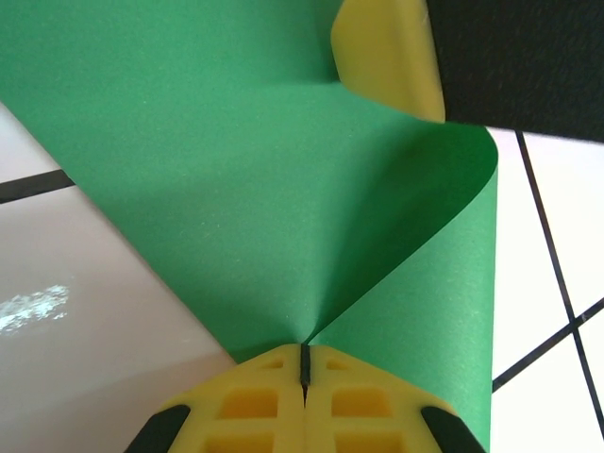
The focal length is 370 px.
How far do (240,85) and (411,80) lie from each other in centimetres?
4.5

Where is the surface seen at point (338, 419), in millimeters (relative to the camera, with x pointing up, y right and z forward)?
(-31, 6, 60)

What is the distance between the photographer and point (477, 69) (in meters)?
0.059

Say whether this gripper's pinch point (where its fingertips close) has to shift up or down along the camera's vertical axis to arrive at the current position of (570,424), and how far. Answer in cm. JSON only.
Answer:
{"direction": "down", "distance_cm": 3.9}

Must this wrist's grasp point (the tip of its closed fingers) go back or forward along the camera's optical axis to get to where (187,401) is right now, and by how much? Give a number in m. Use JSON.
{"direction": "back", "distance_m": 0.028}

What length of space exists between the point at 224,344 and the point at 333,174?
5.2 cm

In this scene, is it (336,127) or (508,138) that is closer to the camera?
(336,127)

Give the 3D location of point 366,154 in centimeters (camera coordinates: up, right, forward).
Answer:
(2.1, 1.9, 10.6)

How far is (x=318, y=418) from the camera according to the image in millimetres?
60

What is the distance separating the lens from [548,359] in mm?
135

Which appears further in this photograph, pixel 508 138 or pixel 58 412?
pixel 508 138

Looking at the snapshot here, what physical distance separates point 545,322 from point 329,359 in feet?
0.327

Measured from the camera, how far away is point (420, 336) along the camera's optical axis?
0.096 metres

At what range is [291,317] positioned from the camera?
95 mm

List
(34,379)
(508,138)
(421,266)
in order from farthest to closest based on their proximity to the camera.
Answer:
(508,138), (421,266), (34,379)

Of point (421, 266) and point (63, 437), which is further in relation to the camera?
point (421, 266)

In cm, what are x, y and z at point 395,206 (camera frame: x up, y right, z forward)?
(0.6, 2.7, 10.7)

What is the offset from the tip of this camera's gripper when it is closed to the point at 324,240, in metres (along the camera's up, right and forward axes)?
(0.031, 0.005, 0.006)

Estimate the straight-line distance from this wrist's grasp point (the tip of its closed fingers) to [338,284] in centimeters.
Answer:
2.2

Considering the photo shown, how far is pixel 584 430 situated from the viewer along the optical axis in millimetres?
141

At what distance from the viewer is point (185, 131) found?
0.087 meters

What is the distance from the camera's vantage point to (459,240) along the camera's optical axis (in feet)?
0.329

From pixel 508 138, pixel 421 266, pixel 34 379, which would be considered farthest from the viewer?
pixel 508 138

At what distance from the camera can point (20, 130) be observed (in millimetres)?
75

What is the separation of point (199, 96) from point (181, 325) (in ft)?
0.176

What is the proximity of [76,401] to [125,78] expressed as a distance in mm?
70
